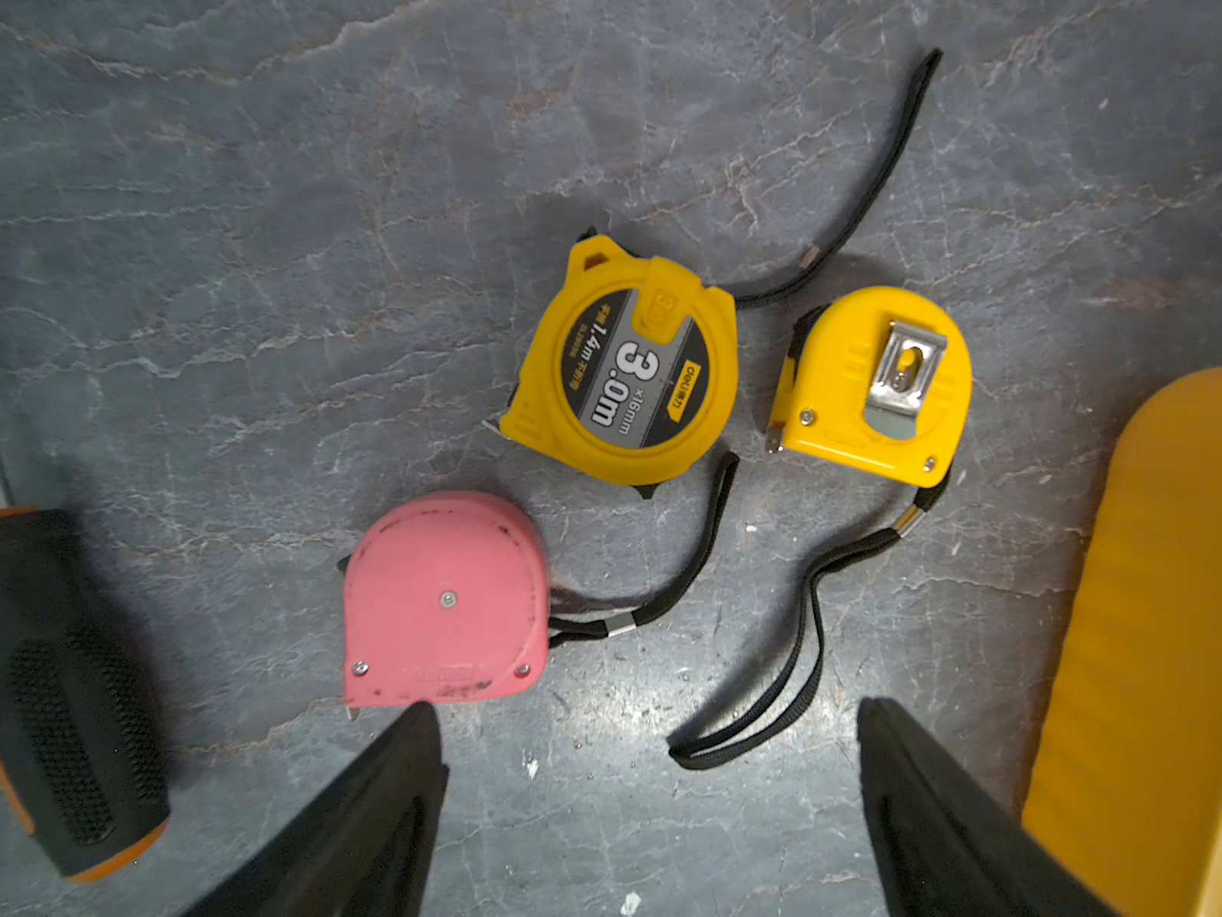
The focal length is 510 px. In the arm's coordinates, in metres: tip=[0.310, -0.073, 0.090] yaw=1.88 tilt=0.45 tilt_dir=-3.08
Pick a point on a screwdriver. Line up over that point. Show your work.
Screwdriver: at (55, 674)
Spot straight below the gripper: (616, 595)
Offset right in the picture ~ -0.152 m
Offset up in the picture ~ -0.008 m
Picture right, in the arm's axes = (cos(yaw), sin(yaw)) = (cos(1.88), sin(1.88)) = (-0.304, 0.953)
Picture up, in the arm's axes = (-sin(yaw), cos(yaw)) = (-0.953, -0.304)
Move = offset right * picture right + offset up * picture up = -0.152 * (-0.304, 0.953) + (-0.008) * (-0.953, -0.304) = (0.054, -0.142) m
Target = tip + move = (0.310, -0.073) + (0.054, -0.142) = (0.364, -0.215) m
Distance to move = sqrt(0.054**2 + (-0.142)**2) = 0.152 m
Lined up already (within 0.02 m)? 0.152 >= 0.02, so no
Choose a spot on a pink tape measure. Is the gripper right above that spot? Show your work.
Pink tape measure: at (447, 597)
Spot straight below the gripper: (616, 595)
Offset right in the picture ~ -0.051 m
Offset up in the picture ~ 0.007 m
Picture right, in the arm's axes = (cos(yaw), sin(yaw)) = (cos(1.88), sin(1.88)) = (-0.304, 0.953)
Picture up, in the arm's axes = (-sin(yaw), cos(yaw)) = (-0.953, -0.304)
Move = offset right * picture right + offset up * picture up = -0.051 * (-0.304, 0.953) + 0.007 * (-0.953, -0.304) = (0.009, -0.051) m
Target = tip + move = (0.310, -0.073) + (0.009, -0.051) = (0.319, -0.124) m
Distance to move = sqrt(0.009**2 + (-0.051)**2) = 0.052 m
Lined up (within 0.02 m)? 0.052 >= 0.02, so no
